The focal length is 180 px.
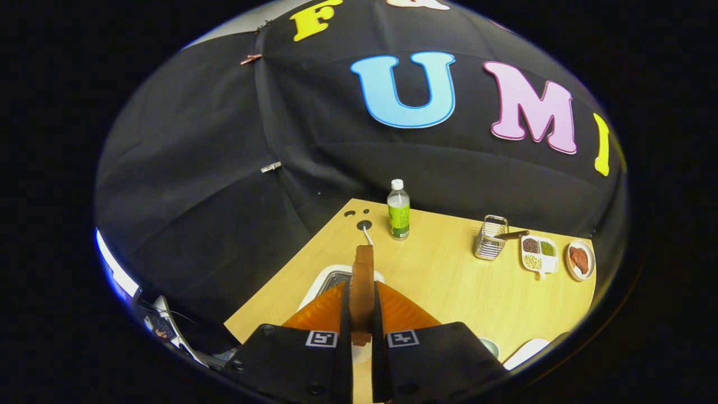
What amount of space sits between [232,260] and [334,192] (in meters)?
0.597

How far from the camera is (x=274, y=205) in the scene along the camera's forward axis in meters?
0.791

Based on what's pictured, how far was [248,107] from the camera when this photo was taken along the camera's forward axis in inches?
21.76

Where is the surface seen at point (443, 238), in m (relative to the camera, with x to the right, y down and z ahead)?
(0.249, 0.105, 0.535)

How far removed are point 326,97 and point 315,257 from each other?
0.659m

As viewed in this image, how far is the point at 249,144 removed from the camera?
62.4 centimetres

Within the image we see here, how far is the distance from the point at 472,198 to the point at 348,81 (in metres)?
0.648

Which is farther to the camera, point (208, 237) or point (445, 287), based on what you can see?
point (208, 237)

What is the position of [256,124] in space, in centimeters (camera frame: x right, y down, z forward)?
(-47.3, -42.3, 61.8)

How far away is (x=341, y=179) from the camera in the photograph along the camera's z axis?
0.799 metres

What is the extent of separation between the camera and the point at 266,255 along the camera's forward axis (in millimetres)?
768

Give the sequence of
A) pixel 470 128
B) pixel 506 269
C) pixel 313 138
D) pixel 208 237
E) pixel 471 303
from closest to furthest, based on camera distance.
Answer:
1. pixel 471 303
2. pixel 506 269
3. pixel 470 128
4. pixel 208 237
5. pixel 313 138

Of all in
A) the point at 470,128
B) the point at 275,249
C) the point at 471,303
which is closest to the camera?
the point at 471,303

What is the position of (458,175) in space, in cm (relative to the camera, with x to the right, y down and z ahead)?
(31.5, -13.2, 55.7)

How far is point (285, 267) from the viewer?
0.535 metres

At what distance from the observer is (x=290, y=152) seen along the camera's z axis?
747 millimetres

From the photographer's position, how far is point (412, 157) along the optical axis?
59.5 cm

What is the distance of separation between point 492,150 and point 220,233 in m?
1.034

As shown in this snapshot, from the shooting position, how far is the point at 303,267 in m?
0.528

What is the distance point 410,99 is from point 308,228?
0.848 m

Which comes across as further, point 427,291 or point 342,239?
point 342,239

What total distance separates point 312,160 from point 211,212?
1.666 feet
